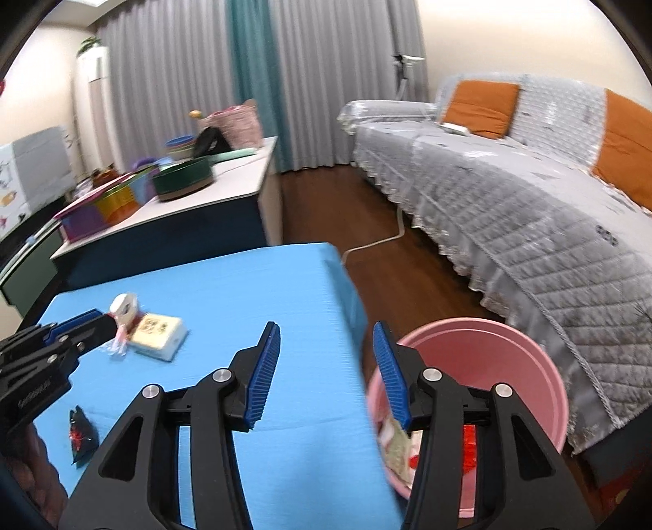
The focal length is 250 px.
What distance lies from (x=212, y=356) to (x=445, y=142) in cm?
87.9

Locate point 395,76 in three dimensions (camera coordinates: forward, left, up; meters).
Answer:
(1.719, -0.633, 1.726)

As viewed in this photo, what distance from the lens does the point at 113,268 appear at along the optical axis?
38.2 centimetres

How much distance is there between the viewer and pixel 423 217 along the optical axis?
0.863 meters

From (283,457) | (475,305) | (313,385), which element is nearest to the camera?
(283,457)

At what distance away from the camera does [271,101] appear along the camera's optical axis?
5.518 ft

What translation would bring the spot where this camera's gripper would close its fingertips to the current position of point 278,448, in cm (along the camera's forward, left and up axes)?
(3.2, 3.9, -10.9)

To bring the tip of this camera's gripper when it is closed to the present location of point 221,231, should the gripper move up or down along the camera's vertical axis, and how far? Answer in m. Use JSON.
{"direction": "up", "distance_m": 0.097}

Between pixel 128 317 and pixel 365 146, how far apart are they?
1457mm

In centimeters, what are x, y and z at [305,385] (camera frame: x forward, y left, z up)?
(21.0, 1.9, -10.8)

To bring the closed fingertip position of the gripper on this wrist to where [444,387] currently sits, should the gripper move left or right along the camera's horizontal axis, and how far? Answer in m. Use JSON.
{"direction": "right", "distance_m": 0.037}

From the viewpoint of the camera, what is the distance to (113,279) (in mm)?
394

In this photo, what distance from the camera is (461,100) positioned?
1.072 m

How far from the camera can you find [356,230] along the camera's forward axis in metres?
1.113

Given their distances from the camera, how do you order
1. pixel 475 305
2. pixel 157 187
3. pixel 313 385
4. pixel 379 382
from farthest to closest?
pixel 475 305
pixel 157 187
pixel 379 382
pixel 313 385

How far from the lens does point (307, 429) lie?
0.175m

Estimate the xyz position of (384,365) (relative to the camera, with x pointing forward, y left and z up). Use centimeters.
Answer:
(9.5, -2.4, -4.0)

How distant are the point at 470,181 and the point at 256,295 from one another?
58.9 cm

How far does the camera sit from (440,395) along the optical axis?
65mm

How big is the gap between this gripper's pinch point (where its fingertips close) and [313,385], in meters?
0.108

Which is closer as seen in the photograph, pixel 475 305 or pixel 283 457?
pixel 283 457

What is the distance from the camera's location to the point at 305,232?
115.9 cm

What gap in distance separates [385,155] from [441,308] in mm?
776

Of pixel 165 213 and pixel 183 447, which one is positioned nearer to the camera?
pixel 183 447

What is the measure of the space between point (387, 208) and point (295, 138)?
1.194m

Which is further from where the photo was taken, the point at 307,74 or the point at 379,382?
the point at 307,74

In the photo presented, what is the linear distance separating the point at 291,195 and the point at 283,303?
4.614 feet
